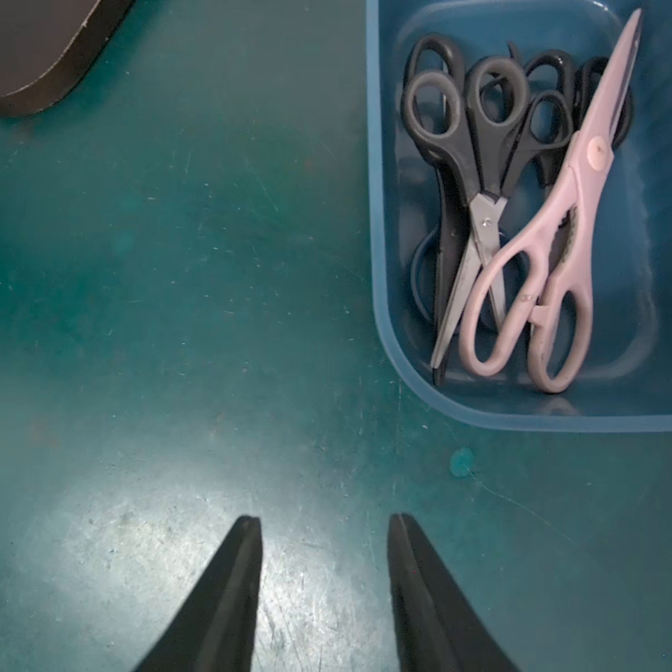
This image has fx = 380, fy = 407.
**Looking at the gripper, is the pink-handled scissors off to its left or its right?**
Pretty sure it's right.

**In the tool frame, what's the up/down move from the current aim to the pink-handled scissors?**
2 inches up.

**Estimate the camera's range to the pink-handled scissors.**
The pink-handled scissors sit about 8 inches away.

